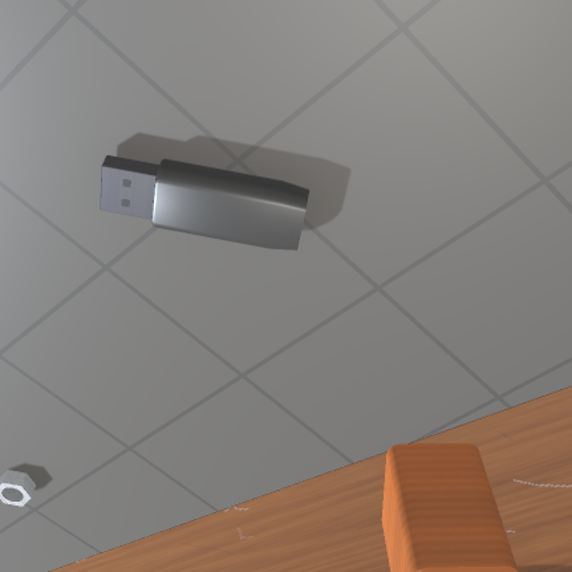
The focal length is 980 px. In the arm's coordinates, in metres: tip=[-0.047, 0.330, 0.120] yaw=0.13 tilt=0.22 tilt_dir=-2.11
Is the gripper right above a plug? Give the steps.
Plug: at (206, 201)
Where the gripper would land: (271, 63)
Offset right in the image ~ -0.013 m
Offset up in the image ~ -0.029 m
Image right, in the arm's axes = (cos(yaw), sin(yaw)) = (cos(0.13), sin(0.13)) = (0.992, 0.130)
Image up, in the arm's axes = (-sin(yaw), cos(yaw)) = (-0.130, 0.992)
Move = offset right * image right + offset up * image up = -0.013 * (0.992, 0.130) + (-0.029) * (-0.130, 0.992) = (-0.009, -0.030) m
Target = tip + move = (-0.047, 0.330) + (-0.009, -0.030) = (-0.056, 0.300) m
Distance to move = sqrt((-0.009)**2 + (-0.030)**2) = 0.031 m
Lined up (within 0.02 m)? 0.031 >= 0.02, so no
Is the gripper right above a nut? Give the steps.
Nut: at (15, 487)
Where the gripper would land: (271, 63)
Offset right in the image ~ -0.073 m
Offset up in the image ~ -0.136 m
Image right, in the arm's axes = (cos(yaw), sin(yaw)) = (cos(0.13), sin(0.13)) = (0.992, 0.130)
Image up, in the arm's axes = (-sin(yaw), cos(yaw)) = (-0.130, 0.992)
Move = offset right * image right + offset up * image up = -0.073 * (0.992, 0.130) + (-0.136) * (-0.130, 0.992) = (-0.055, -0.144) m
Target = tip + move = (-0.047, 0.330) + (-0.055, -0.144) = (-0.102, 0.186) m
Distance to move = sqrt((-0.055)**2 + (-0.144)**2) = 0.154 m
Lined up (within 0.02 m)? 0.154 >= 0.02, so no
